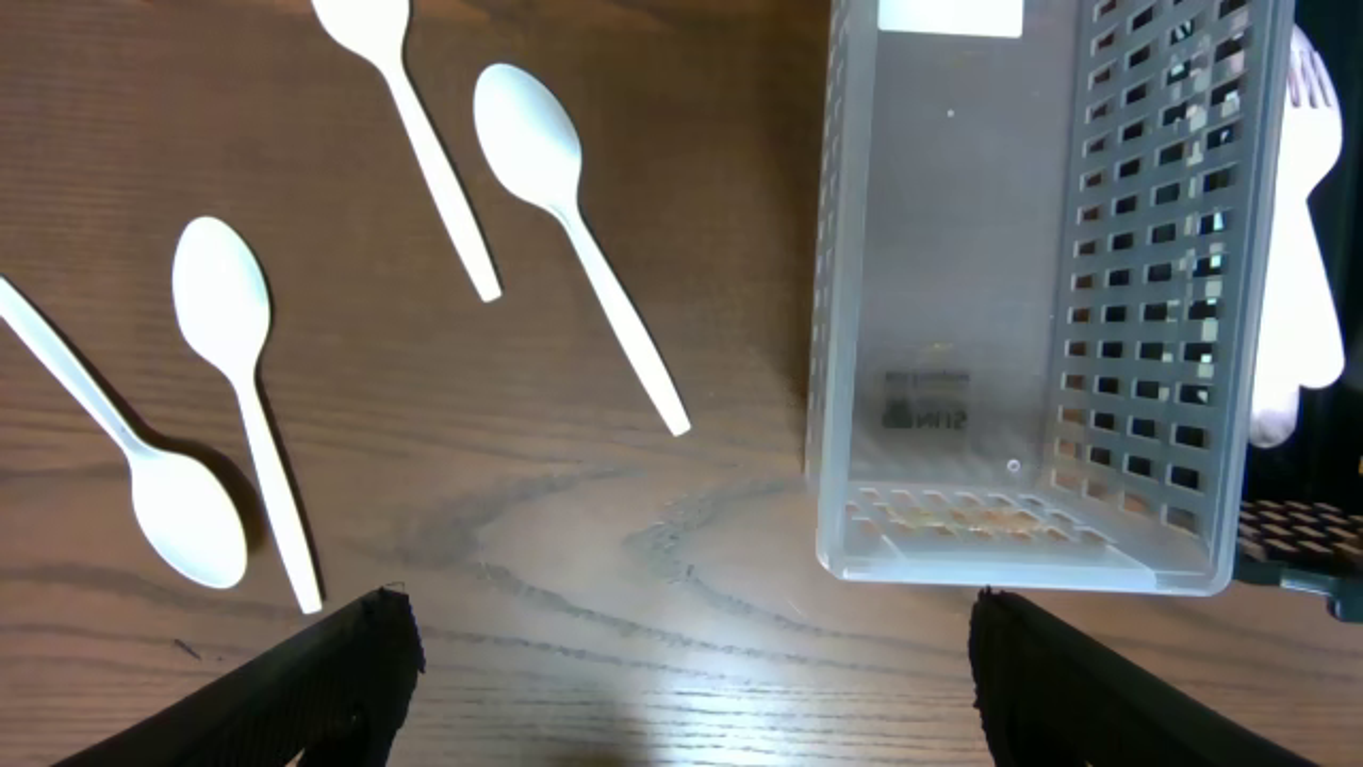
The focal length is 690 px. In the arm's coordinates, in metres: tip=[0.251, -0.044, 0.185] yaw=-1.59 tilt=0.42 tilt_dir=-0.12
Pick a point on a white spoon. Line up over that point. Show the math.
White spoon: pixel (527, 137)
Going straight down, the gripper lands at: (662, 445)
Offset right in the picture ≈ -0.056 m
Offset up in the picture ≈ 0.126 m
Picture right, in the arm's axes = (cos(yaw), sin(yaw)) = (cos(-1.59), sin(-1.59)) = (-0.019, -1.000)
Picture up, in the arm's axes = (-sin(yaw), cos(yaw)) = (1.000, -0.019)
Move = offset right × picture right + offset up × picture up = -0.056 × (-0.019, -1.000) + 0.126 × (1.000, -0.019) = (0.127, 0.054) m
Target = tip + move = (0.251, -0.044) + (0.127, 0.054) = (0.378, 0.010) m
Length of the move = √(0.127² + 0.054²) = 0.138 m
Lined up before the move (within 0.02 m)? 0.138 ≥ 0.02, so no
